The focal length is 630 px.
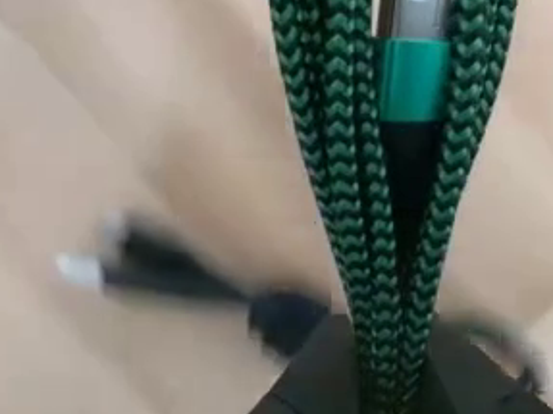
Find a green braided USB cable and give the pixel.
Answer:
(388, 133)

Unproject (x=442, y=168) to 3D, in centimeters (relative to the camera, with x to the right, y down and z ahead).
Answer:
(2.1, -0.5, 7.8)

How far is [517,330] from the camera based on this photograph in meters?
0.18

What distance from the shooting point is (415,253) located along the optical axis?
0.08 metres

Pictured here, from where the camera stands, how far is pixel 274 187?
0.593 feet

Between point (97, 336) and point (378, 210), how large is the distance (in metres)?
0.13

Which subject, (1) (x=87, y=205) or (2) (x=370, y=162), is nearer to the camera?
(2) (x=370, y=162)

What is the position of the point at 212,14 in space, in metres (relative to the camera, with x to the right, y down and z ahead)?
(-0.017, -0.053, 0.177)

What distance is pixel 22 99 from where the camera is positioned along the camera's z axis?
178 millimetres

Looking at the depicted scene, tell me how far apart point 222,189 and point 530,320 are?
10.1 cm

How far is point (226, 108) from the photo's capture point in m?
0.18

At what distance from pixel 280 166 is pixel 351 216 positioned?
10.3 cm

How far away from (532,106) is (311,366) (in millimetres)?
132

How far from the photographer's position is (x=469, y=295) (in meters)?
0.18

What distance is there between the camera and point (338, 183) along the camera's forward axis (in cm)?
7.8

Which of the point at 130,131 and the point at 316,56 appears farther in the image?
the point at 130,131

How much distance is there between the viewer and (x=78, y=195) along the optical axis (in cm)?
18.0

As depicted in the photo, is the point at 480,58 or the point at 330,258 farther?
the point at 330,258
